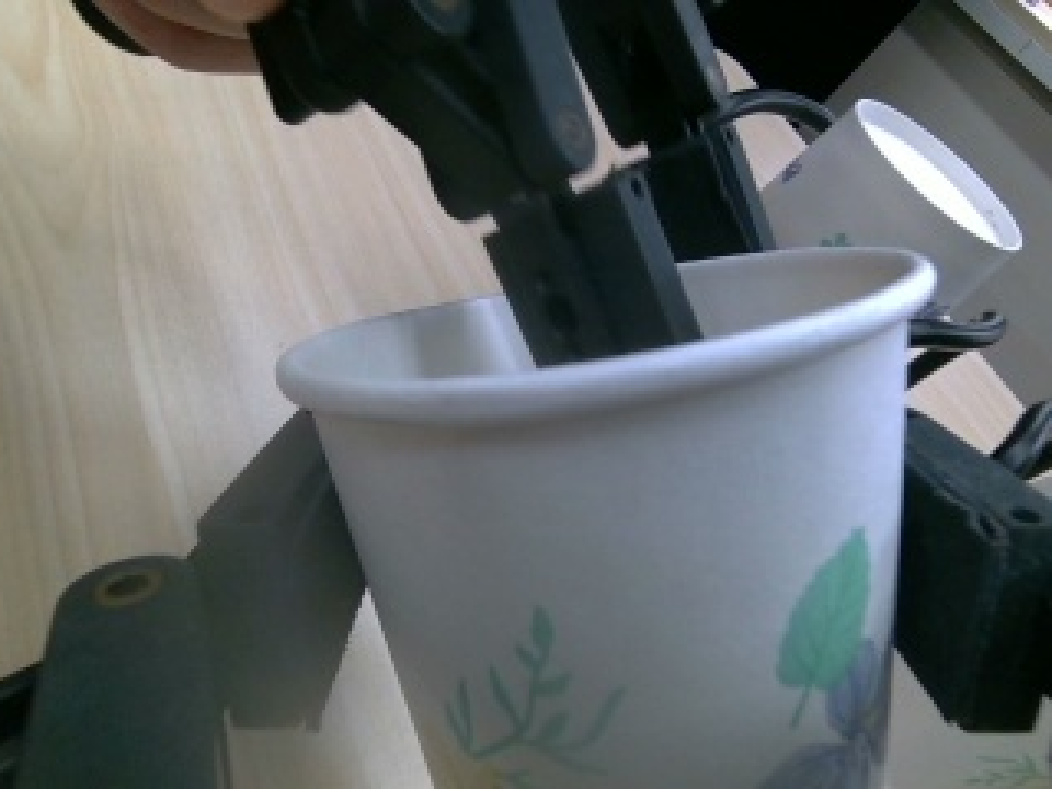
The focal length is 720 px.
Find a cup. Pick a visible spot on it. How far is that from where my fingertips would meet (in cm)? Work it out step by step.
Where the fingertips would meet: pixel (597, 435), depth: about 11.2 cm
Cup: pixel (622, 514), depth: about 5.5 cm
Forward = object depth - fingertip depth = 5.5 - 11.2 = -5.7 cm
Right of the fingertips: about -0.3 cm
Down from the fingertips: about 0.3 cm
Total distance = sqrt(forward^2 + right^2 + down^2) = sqrt((-5.7)^2 + (-0.3)^2 + 0.3^2) = 5.7 cm
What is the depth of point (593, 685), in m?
0.061
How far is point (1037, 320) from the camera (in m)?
1.337
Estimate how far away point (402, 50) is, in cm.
7.7
